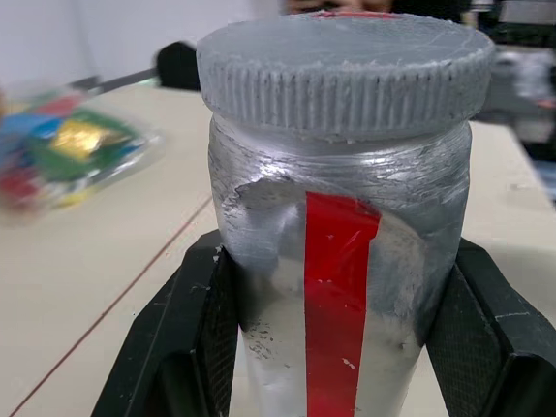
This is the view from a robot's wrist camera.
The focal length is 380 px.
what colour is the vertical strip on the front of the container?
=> the strip is red.
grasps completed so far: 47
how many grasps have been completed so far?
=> 47 grasps have been completed so far.
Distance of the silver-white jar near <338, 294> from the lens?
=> Around 66 mm.
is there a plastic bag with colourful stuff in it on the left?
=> yes, there's a blurry clear bag with colourful things in it on the left.
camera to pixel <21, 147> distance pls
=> Around 385 mm.
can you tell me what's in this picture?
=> a black gripper is around a silver and white container over a pale tabletop, with a blurry bag of colourful items off to the left.
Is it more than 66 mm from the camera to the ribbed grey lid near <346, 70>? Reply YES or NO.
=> NO.
